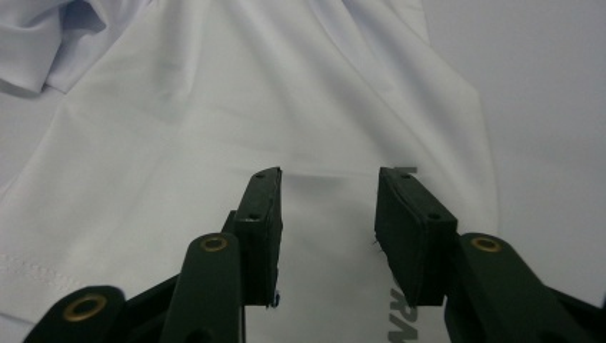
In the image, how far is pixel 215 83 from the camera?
6.13 inches

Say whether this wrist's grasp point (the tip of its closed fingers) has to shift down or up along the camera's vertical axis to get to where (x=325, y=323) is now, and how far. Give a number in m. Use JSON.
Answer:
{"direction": "down", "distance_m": 0.045}

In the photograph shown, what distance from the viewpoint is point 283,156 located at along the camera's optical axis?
13.6 cm

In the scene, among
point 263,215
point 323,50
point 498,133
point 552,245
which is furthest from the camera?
point 323,50

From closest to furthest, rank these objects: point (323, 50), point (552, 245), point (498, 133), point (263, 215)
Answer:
1. point (263, 215)
2. point (552, 245)
3. point (498, 133)
4. point (323, 50)

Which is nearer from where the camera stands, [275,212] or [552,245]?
[275,212]

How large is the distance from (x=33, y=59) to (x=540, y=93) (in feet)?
0.821

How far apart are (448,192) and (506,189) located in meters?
0.025

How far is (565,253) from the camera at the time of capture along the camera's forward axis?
0.115 meters

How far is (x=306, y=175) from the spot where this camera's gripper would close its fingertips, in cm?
2.1

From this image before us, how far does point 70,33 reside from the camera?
0.543 ft

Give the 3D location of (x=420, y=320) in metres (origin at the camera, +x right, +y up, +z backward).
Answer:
(0.036, -0.045, -0.093)

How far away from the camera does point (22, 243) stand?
118mm

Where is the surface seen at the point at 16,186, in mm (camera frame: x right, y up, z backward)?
(-119, -6, -129)

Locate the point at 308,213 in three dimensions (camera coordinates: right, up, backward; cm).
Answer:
(0.2, -1.7, -12.3)

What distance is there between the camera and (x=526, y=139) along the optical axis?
13.9 cm

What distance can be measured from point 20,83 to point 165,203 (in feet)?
0.339

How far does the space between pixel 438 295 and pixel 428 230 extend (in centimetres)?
1.6

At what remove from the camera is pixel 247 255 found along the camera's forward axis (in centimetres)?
6.9

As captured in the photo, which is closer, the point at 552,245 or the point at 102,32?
the point at 552,245

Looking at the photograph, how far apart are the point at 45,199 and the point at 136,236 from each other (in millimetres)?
44

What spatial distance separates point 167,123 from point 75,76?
6.2cm

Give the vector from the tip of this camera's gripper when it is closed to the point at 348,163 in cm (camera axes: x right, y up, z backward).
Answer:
(1.1, 1.0, -2.1)

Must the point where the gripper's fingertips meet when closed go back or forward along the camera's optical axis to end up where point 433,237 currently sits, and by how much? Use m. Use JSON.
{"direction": "back", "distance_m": 0.042}

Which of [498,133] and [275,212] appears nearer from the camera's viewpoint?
[275,212]

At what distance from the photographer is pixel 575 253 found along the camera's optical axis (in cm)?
11.5

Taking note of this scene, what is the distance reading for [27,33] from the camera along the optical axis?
14.7 cm
